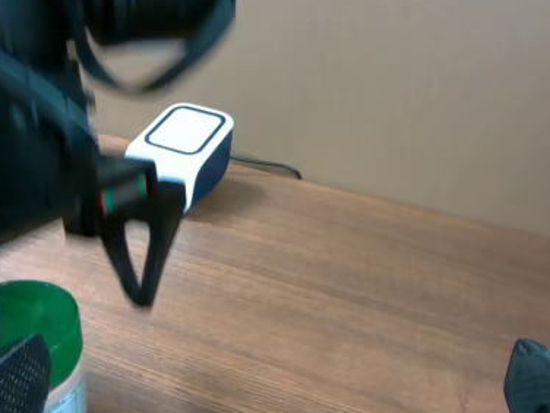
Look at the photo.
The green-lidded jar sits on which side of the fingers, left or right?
Left

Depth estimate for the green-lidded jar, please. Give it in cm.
25 cm

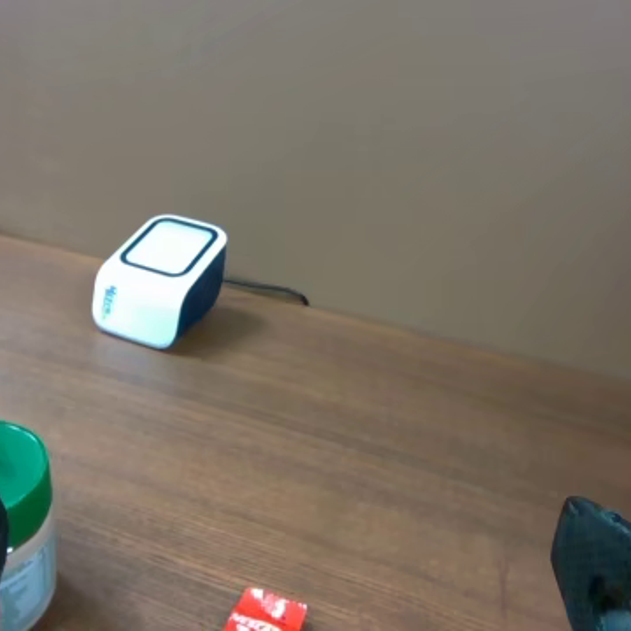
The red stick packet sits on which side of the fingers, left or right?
Left

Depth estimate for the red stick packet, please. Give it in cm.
29 cm

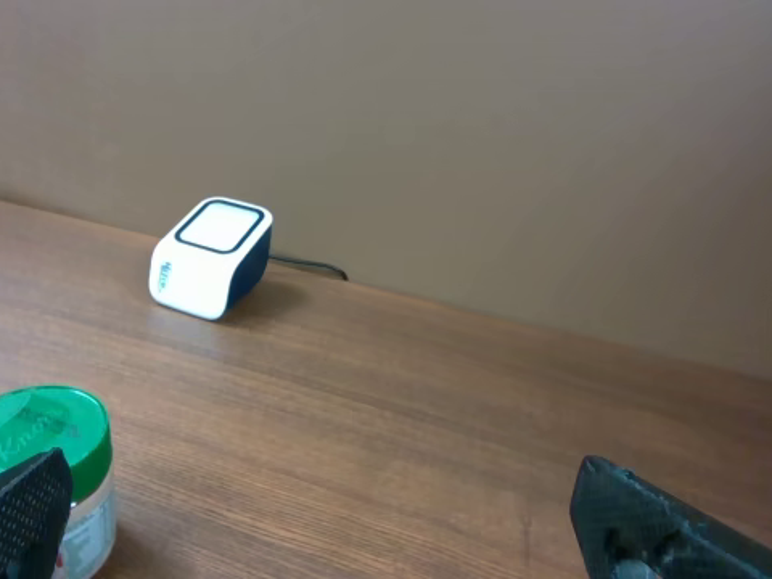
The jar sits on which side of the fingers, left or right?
Left

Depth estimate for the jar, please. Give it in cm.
25 cm

